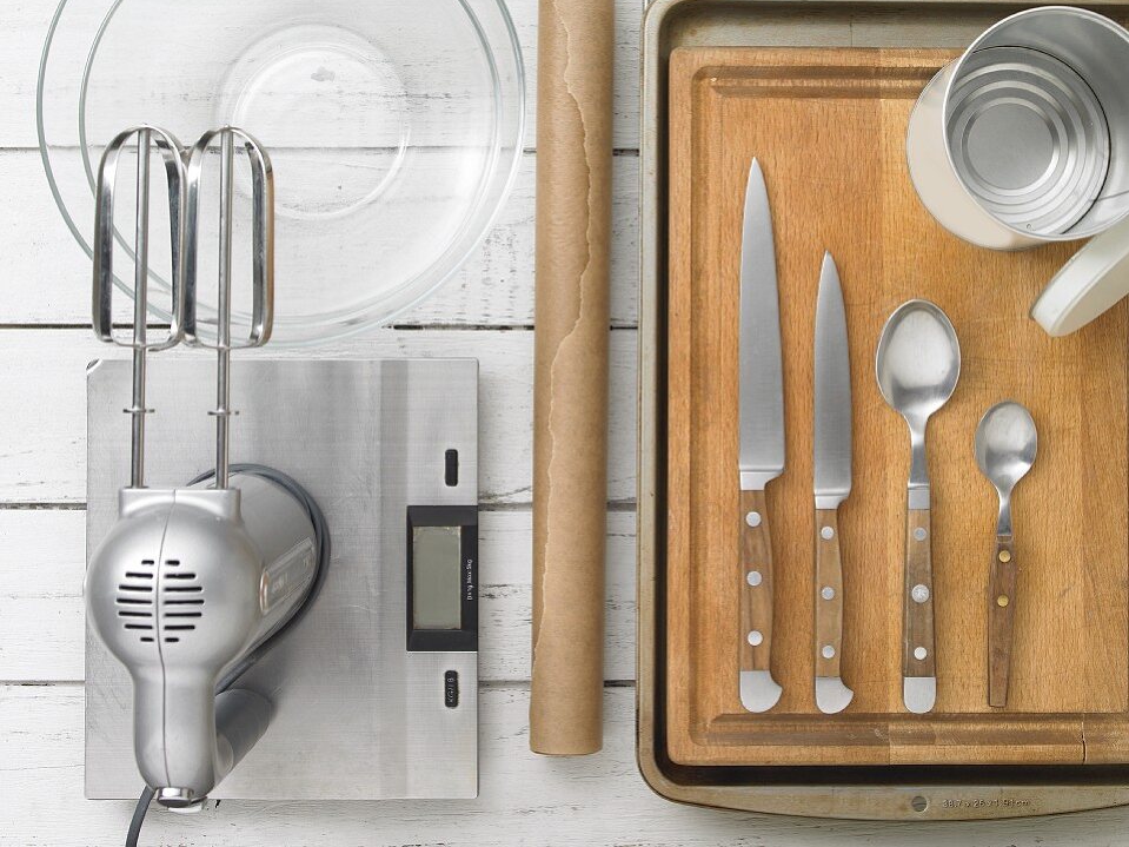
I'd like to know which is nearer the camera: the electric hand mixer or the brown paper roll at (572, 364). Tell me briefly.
Looks like the electric hand mixer.

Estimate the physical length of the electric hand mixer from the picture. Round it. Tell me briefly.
About 27cm.

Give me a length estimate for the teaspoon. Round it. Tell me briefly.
About 15cm, I think.

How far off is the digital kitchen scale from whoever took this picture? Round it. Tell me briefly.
70cm, roughly.

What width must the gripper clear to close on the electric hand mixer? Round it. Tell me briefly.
Around 8cm across.

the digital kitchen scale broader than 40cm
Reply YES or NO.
NO

